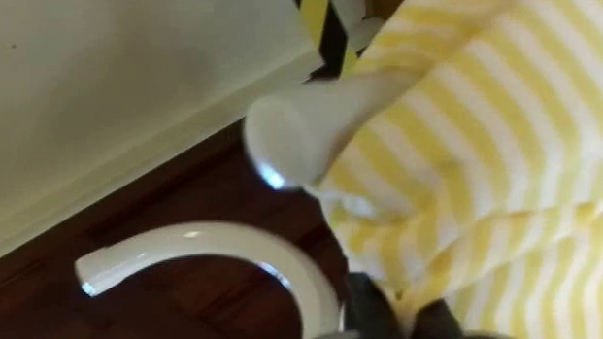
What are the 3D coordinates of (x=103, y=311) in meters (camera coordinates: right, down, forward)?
(-0.365, 0.261, 1.278)

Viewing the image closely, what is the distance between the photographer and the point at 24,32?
1.431m

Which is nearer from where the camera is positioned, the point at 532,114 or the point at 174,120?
the point at 532,114

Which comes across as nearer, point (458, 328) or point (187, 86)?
point (458, 328)

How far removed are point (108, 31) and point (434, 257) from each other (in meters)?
1.514

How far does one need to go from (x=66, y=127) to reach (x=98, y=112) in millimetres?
83

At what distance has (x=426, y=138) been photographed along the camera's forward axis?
148mm

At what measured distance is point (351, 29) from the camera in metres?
2.139

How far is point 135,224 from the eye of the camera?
149.3cm

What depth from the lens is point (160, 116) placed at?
173.1 cm

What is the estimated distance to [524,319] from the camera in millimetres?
155

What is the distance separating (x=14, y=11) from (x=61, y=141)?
296mm

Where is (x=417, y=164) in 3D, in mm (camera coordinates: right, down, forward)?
(23, -1, 147)

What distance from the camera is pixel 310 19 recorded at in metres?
0.809

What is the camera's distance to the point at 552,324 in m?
0.157

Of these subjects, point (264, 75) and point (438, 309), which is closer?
point (438, 309)

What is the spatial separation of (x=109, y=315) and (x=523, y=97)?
121.9 centimetres
